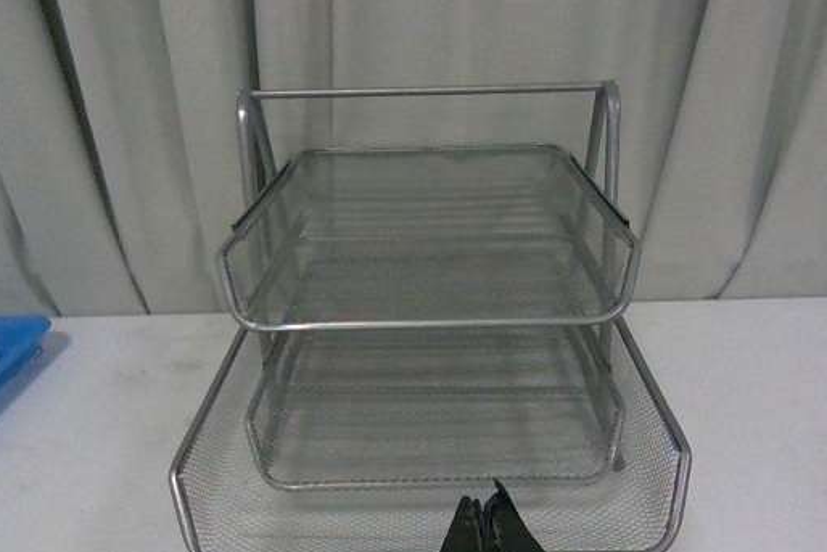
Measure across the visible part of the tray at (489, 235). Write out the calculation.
Real size ~ 24.7 cm
Edge pixels: (227, 241), (631, 233)
Size in the image = sqrt((631 - 227)**2 + (241 - 233)**2) = 404 px
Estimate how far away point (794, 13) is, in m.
0.55
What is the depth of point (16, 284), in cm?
71.1
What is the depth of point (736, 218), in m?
0.66
